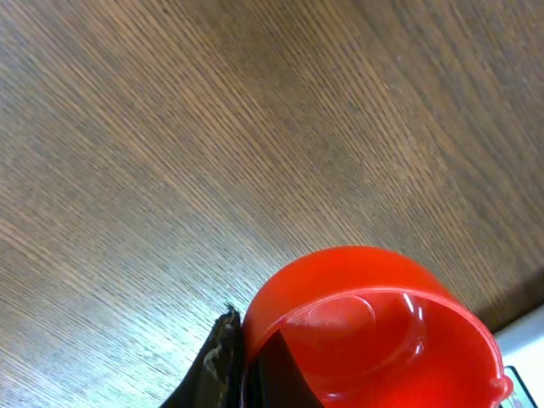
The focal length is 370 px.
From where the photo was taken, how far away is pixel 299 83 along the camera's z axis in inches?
5.93

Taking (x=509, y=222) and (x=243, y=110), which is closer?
(x=243, y=110)

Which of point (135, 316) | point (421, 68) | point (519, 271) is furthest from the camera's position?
point (519, 271)

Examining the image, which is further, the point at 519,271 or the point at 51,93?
the point at 519,271

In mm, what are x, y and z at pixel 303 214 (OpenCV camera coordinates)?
(14, 5, 175)

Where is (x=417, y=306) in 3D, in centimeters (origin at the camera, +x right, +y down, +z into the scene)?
(4.0, 2.8, 10.3)

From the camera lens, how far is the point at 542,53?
165 millimetres

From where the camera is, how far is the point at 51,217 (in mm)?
153

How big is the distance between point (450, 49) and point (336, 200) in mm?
79

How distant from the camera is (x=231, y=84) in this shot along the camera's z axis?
0.479ft

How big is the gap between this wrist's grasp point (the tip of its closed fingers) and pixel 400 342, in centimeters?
4.5

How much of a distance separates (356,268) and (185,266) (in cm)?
10.8

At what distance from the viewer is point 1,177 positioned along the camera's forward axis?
0.471 ft

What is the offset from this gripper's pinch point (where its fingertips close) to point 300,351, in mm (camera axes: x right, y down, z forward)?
(14, 9, 12)

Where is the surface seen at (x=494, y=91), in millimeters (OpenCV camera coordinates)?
(99, -50, 167)

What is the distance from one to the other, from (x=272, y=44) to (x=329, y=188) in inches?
2.64

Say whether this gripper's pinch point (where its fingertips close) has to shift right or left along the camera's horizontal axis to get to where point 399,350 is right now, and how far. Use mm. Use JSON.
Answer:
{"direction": "right", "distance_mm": 43}

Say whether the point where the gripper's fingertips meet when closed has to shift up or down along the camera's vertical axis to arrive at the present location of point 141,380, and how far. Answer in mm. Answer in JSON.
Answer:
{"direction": "down", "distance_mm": 63}

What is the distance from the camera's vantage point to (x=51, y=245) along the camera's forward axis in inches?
6.24

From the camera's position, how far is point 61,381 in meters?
0.189

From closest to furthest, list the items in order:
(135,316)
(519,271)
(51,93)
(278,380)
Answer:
(278,380), (51,93), (135,316), (519,271)

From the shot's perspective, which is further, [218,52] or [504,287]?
[504,287]

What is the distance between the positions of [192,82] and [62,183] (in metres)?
0.068

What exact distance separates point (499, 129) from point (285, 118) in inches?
4.03

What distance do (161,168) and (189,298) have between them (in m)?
0.069

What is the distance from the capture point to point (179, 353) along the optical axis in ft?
0.639

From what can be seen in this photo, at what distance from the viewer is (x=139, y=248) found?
167 mm
